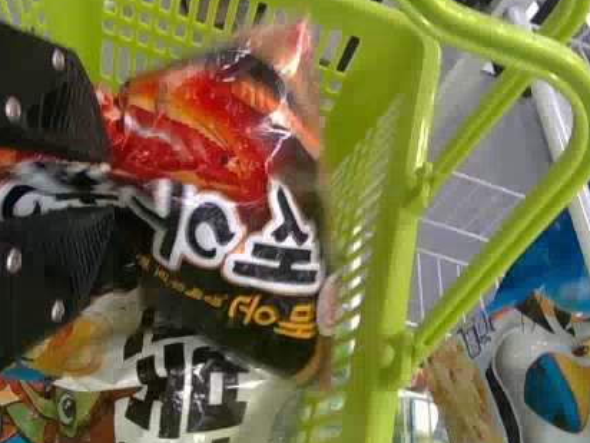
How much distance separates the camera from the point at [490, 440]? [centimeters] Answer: The depth is 44.2 centimeters.
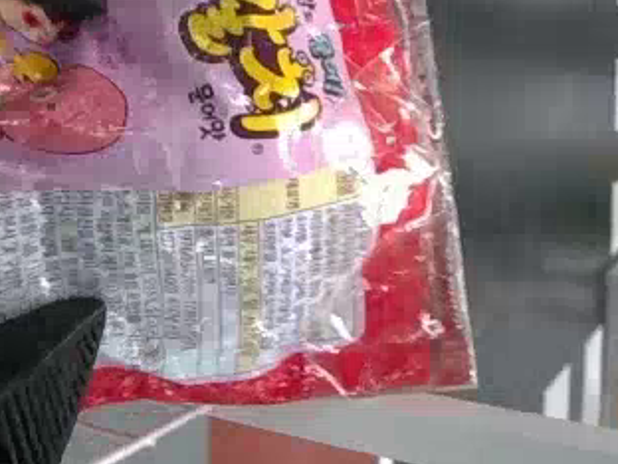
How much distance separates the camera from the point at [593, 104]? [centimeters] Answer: The depth is 454.5 centimeters.
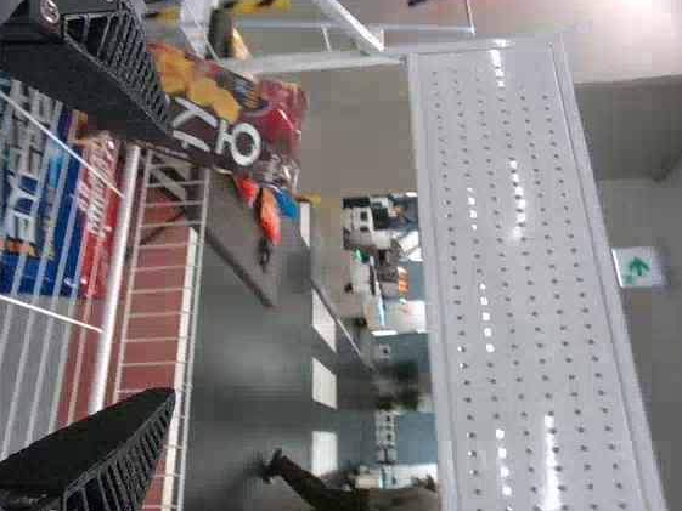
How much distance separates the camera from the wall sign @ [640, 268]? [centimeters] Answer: The depth is 227.9 centimeters.
